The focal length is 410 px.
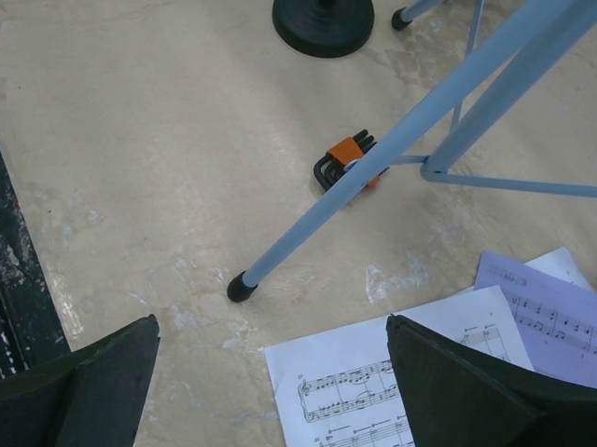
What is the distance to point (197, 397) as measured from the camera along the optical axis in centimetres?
30.5

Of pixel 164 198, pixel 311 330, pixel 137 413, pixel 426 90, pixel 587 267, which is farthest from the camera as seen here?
pixel 426 90

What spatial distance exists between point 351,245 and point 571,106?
29.5 centimetres

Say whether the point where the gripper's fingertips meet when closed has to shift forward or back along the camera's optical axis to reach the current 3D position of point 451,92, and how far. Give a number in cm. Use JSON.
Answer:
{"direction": "forward", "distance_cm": 4.5}

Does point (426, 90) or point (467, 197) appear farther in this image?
point (426, 90)

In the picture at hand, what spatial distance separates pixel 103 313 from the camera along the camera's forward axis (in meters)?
0.317

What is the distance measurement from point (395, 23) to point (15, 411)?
1.567ft

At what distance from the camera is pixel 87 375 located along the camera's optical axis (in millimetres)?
88

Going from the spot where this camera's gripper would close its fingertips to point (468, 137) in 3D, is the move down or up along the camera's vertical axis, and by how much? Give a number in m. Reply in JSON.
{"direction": "up", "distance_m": 0.099}

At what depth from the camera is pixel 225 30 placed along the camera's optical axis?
16.73 inches

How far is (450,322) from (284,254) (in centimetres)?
16.2

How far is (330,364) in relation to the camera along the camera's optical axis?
1.059 feet

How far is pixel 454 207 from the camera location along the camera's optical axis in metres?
0.385

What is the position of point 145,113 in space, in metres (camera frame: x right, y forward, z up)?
(-0.146, 0.381, 0.106)

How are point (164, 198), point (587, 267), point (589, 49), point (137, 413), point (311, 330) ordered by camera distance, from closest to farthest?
point (137, 413) < point (311, 330) < point (164, 198) < point (587, 267) < point (589, 49)

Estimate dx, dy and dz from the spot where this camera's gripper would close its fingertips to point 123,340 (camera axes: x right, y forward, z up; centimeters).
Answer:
(-3.9, -3.5, 0.5)

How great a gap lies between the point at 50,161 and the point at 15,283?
0.112 m

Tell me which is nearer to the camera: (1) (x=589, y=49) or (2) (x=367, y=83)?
(2) (x=367, y=83)

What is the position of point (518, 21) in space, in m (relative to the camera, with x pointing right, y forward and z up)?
(0.090, 0.171, 0.083)

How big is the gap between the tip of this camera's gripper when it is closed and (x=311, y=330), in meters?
0.194

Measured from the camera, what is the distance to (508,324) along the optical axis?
1.141 feet

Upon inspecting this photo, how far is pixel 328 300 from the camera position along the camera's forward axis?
0.342 m

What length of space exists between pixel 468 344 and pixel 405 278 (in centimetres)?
7.3

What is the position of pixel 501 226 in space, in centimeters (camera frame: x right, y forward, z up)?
(18.8, 38.4, -0.3)

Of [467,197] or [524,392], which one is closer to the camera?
[524,392]

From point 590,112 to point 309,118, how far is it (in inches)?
11.93

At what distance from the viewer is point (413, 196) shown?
38.4 centimetres
